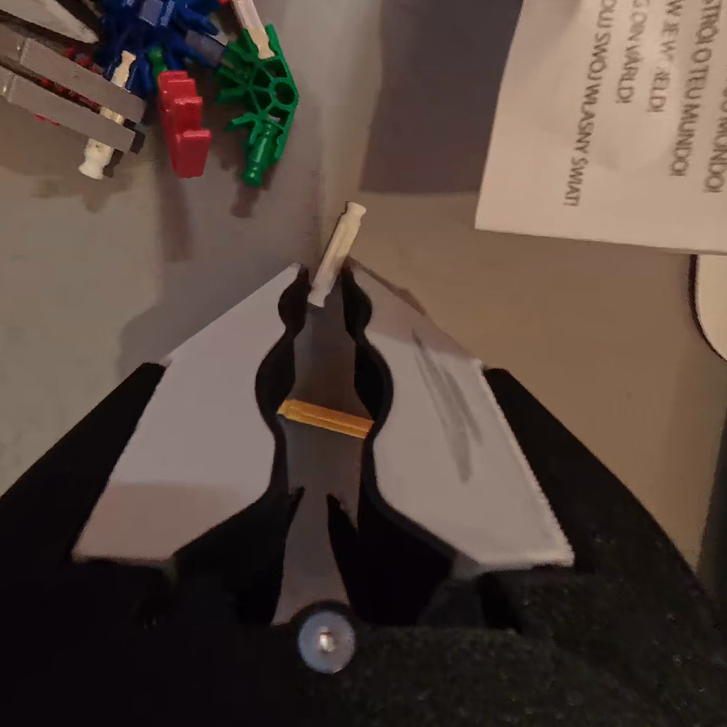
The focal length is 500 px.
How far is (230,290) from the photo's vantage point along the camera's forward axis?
0.148 m

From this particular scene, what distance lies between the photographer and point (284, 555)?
16.6cm

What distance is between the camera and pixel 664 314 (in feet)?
0.570

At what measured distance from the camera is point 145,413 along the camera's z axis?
0.083 metres

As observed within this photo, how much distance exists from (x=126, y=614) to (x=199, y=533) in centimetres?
1.2

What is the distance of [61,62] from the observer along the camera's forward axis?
0.105m

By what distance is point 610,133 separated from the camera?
65mm

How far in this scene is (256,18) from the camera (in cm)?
12.4

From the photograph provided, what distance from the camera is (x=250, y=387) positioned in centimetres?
8.9

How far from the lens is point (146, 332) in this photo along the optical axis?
146mm

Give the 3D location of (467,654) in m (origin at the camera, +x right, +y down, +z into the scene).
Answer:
(0.010, 0.029, 0.054)

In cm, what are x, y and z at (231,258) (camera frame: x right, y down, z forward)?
(-4.1, -3.3, 14.7)

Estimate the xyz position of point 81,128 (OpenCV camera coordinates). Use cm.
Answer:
(-7.2, -6.0, 11.6)

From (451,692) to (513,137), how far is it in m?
0.068
